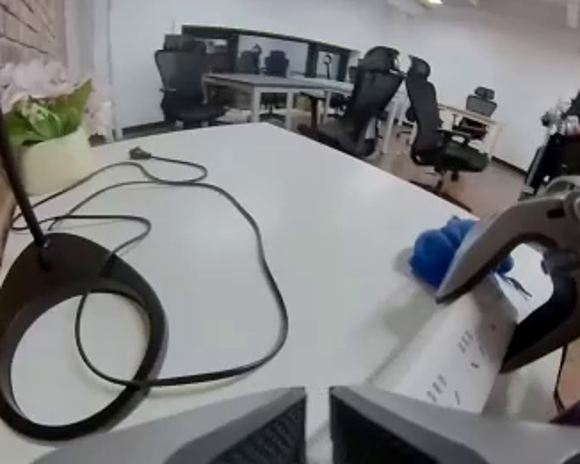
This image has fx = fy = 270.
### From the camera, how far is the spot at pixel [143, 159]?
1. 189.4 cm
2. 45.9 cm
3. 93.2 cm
2

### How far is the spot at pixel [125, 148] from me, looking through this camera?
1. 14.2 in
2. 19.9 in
2

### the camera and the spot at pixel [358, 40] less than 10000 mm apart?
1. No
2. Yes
2

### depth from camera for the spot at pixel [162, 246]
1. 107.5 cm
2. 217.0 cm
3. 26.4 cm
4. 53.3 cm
3

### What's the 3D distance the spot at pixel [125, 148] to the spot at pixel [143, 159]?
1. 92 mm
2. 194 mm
1

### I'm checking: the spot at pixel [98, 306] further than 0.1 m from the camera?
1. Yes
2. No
1

